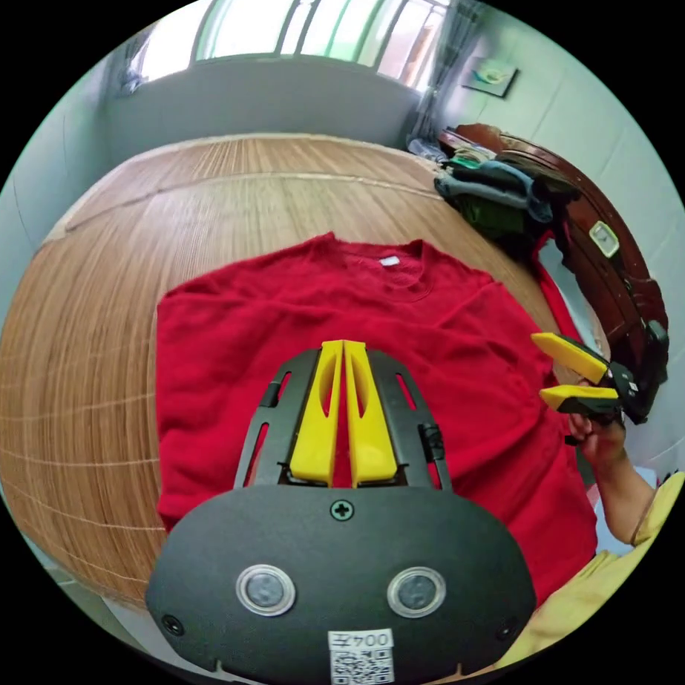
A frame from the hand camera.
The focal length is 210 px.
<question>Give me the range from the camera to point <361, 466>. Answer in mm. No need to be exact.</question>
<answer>62 mm</answer>
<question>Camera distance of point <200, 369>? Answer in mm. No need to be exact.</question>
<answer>185 mm</answer>
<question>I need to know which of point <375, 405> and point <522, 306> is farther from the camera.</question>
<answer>point <522, 306></answer>
